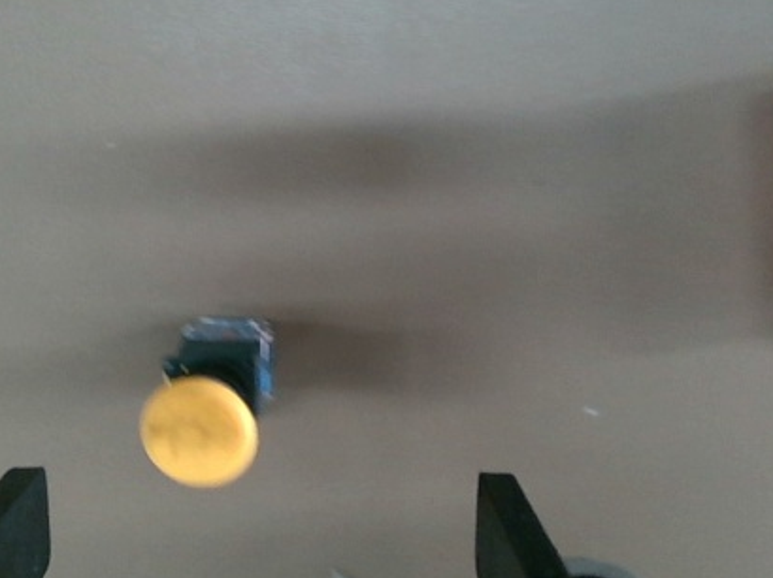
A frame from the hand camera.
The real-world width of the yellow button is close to 1.6 inches.
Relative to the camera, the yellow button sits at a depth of 9.7 inches.
